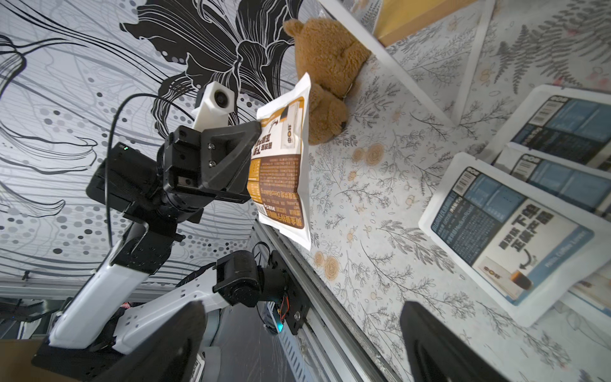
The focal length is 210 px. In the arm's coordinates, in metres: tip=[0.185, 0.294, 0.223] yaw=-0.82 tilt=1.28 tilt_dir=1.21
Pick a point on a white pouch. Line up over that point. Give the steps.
White pouch: at (525, 242)
Where the gripper would land: (491, 328)
Gap right in the picture ~ 0.054 m
Gap up in the picture ~ 0.055 m
Picture right, in the arm's axes = (cos(yaw), sin(yaw)) = (cos(-0.82), sin(-0.82)) = (0.682, -0.731)
Picture up, in the arm's axes = (-sin(yaw), cos(yaw)) = (0.731, 0.682)
Move = gap right * picture right + gap up * picture up = 0.054 * (0.682, -0.731) + 0.055 * (0.731, 0.682) = (0.077, -0.002) m
Target = tip + move = (0.185, 0.294) + (0.077, -0.002) = (0.262, 0.292) m
Distance to move = sqrt(0.077**2 + (-0.002)**2) = 0.077 m
Lined up before the move (within 0.02 m)? 0.077 >= 0.02, so no
